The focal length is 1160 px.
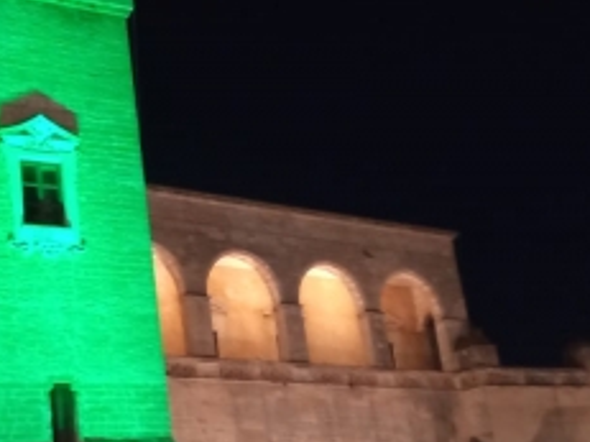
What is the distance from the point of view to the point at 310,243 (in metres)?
28.2

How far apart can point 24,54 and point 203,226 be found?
8.07m

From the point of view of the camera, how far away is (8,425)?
16.3 metres

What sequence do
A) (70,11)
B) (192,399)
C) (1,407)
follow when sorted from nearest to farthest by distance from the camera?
(1,407)
(70,11)
(192,399)

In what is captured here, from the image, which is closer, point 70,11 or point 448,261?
point 70,11

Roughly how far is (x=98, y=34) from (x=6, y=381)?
6.47 m

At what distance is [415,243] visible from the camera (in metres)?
30.7

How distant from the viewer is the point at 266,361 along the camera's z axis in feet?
81.7

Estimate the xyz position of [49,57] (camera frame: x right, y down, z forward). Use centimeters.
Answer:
(-404, -271, 1896)

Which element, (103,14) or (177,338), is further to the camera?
(177,338)

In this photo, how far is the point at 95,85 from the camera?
19331 mm

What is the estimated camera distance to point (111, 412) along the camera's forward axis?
17381mm

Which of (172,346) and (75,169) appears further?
(172,346)

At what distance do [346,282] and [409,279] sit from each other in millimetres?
2302

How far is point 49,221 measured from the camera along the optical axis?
58.6 ft

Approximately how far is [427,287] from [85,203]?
14.2m

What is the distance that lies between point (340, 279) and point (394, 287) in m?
3.09

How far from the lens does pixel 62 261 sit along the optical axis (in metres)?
17.7

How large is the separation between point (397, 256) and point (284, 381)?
6.40 metres

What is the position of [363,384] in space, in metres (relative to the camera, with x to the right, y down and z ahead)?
(1.53, 3.71, 26.76)

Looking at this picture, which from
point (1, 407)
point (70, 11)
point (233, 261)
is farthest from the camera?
point (233, 261)

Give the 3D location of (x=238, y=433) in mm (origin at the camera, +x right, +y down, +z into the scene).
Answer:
(-1148, 4315, 23676)

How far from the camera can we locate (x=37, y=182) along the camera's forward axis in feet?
59.3
